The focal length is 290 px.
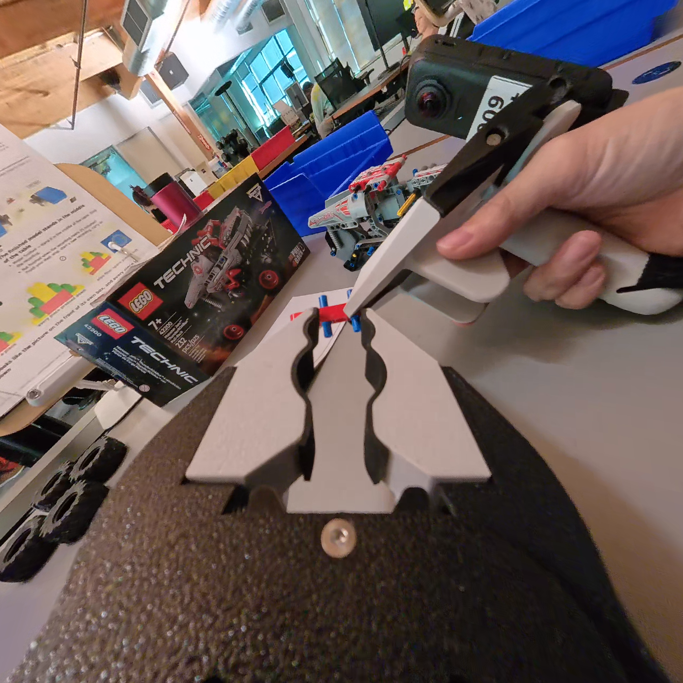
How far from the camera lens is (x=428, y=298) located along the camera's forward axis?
0.17 m

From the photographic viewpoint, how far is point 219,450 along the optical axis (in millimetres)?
69

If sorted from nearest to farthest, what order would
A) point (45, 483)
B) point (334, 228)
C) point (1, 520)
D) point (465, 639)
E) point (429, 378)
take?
point (465, 639) → point (429, 378) → point (334, 228) → point (45, 483) → point (1, 520)

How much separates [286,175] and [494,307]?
2.216ft

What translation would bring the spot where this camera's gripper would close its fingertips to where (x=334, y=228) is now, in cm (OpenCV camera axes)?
(-0.8, -11.3, 16.8)

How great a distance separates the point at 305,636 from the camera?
0.04 metres

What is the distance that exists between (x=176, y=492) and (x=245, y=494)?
1.4cm

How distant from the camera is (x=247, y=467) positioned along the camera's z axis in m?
0.07

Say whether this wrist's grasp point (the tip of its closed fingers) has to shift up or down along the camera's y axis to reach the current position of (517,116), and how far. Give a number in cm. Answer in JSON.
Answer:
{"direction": "up", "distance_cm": 8.3}

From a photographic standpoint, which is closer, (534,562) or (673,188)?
(534,562)

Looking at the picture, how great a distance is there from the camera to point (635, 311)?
146 millimetres

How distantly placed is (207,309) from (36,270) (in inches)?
9.20

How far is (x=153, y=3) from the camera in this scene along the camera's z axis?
11.968ft

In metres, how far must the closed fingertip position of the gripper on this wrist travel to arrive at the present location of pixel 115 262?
0.42

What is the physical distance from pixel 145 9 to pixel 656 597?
20.271ft

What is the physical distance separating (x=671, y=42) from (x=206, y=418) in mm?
610

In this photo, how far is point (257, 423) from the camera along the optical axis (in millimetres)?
76

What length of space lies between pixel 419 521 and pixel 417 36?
5.11 meters

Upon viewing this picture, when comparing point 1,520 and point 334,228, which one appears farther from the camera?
point 1,520

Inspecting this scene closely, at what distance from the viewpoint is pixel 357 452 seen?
189 mm

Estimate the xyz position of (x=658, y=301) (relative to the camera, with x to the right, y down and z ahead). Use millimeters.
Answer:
(152, -19, 137)

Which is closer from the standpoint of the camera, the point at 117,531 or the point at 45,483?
the point at 117,531

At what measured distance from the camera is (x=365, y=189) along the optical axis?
0.848 feet

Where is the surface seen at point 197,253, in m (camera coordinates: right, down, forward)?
(-0.177, -0.108, 0.352)

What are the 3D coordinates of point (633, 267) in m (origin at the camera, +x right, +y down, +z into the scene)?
(0.141, -0.036, 0.138)

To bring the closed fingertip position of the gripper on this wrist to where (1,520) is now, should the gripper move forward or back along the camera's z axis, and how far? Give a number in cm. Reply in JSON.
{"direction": "forward", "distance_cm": 26.0}

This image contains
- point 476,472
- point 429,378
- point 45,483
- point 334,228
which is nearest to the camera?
point 476,472
